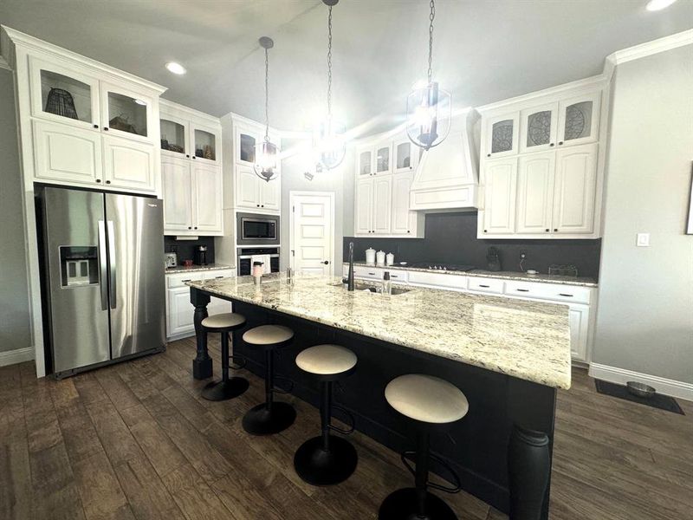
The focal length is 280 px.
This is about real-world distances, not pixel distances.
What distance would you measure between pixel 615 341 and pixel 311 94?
3970 mm

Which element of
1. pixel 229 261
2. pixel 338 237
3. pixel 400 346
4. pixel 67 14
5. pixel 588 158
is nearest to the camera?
pixel 400 346

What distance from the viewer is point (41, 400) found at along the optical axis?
2.15m

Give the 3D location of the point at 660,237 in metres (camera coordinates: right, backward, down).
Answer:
(2.69, -2.36, -0.20)

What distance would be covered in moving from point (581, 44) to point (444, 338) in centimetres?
290

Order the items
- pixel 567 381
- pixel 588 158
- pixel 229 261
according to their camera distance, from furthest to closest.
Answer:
pixel 229 261 > pixel 588 158 > pixel 567 381

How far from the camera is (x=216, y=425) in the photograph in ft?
6.21

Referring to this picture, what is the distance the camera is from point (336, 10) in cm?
198

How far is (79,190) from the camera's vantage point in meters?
2.58

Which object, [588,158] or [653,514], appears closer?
[653,514]

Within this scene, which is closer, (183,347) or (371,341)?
(371,341)

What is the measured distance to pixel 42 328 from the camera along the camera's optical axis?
2475 millimetres

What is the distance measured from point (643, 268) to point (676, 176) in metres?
0.79

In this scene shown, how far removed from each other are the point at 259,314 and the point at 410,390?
1687 millimetres

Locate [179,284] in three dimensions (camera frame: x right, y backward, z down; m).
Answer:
(-2.04, -3.36, 0.30)

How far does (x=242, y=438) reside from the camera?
1767 millimetres

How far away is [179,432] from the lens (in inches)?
71.6

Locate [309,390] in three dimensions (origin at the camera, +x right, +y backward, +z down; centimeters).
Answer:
(-29, -217, 103)

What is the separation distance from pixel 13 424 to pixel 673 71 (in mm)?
5651

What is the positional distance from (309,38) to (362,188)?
8.32 ft

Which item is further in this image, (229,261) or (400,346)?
(229,261)

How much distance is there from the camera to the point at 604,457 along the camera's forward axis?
167 cm

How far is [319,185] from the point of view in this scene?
4.90 metres
